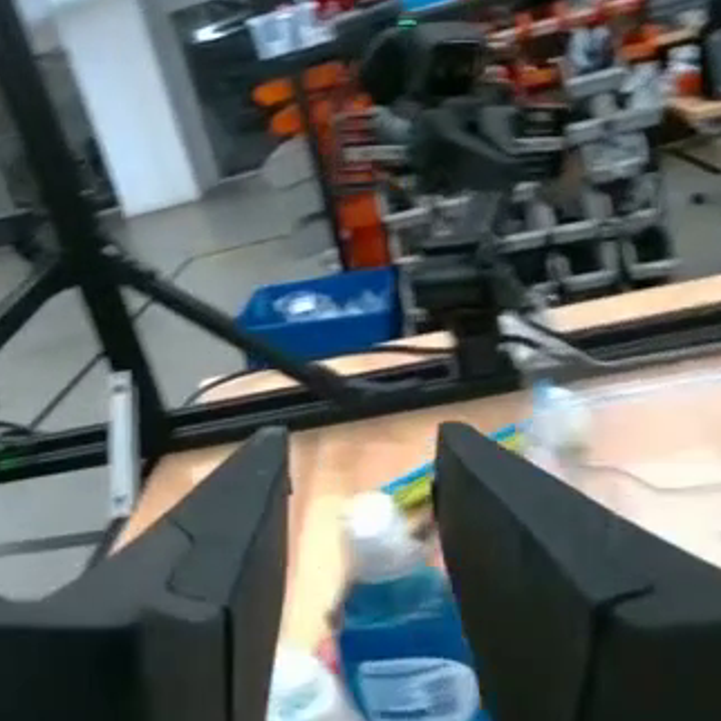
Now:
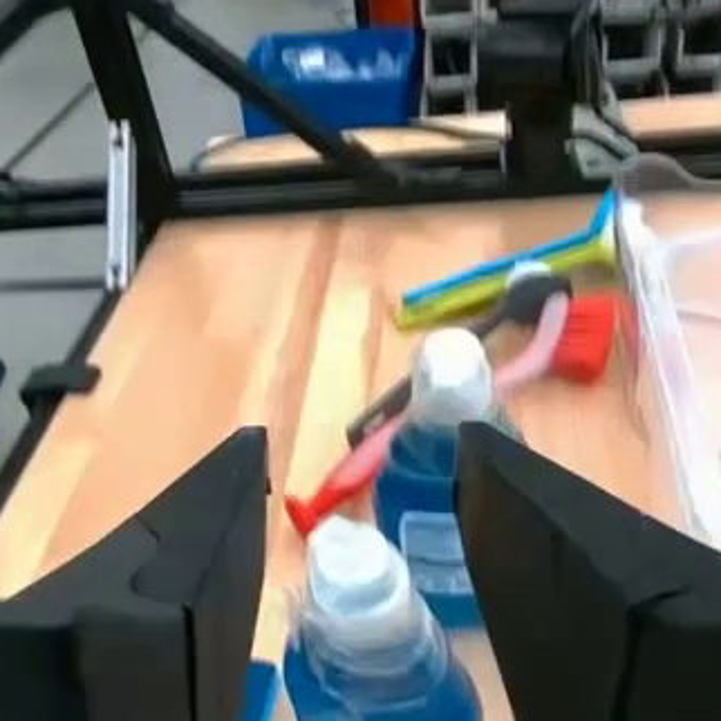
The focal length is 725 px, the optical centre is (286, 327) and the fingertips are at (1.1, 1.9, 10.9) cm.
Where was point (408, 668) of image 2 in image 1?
out of view
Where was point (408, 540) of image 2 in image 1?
[369, 694]
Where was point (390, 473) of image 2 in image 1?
[348, 631]
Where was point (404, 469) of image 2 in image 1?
[358, 623]
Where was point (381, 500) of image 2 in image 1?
[344, 656]
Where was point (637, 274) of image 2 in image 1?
[552, 444]
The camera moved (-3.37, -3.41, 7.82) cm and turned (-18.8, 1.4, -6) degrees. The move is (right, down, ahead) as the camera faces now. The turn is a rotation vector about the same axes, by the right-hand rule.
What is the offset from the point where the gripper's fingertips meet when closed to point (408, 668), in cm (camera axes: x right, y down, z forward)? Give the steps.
Same point in image 1: out of view, so can't triangulate
Depth ≈ 21.5 cm
Right of the camera = (x - centre x) * depth / focal length = (408 - 286) * 21.5 / 725 = 3.6 cm
Down from the camera = (y - centre y) * depth / focal length = (668 - 327) * 21.5 / 725 = 10.1 cm
From the fingertips = (right, down, depth) - fingertips = (3.6, 10.1, 21.5) - (1.1, 1.9, 10.9) = (2.5, 8.2, 10.6) cm
Would the fingertips close on that exact spot? no
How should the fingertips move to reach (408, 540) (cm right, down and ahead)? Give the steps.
Same point in image 1: (369, 694)
Lens distortion: small
Without the rotation = (369, 694) rotated by (18.8, -1.4, 6) degrees = (320, 434)
Disparity in y = 434 - 540 = -106 px
Pixels from centre = 434 - 327 = 107 px
Depth = (focal length * move down - pixels from centre * move ahead) / disparity = (725 * (-3.41) - 107 * 7.82) / (-106) = (-2472.25 - 836.74) / (-106) = -3308.99 / (-106) = 31.2 cm
Right of the camera = (x - centre x) * depth / focal length = (408 - 286) * 31.2 / 725 = 5.3 cm
Down from the camera = (y - centre y) * depth / focal length = (540 - 327) * 31.2 / 725 = 9.2 cm
From the fingertips = (right, down, depth) - fingertips = (5.3, 9.2, 31.2) - (1.1, 1.9, 10.9) = (4.2, 7.3, 20.3) cm
Would the fingertips close on that exact spot? no
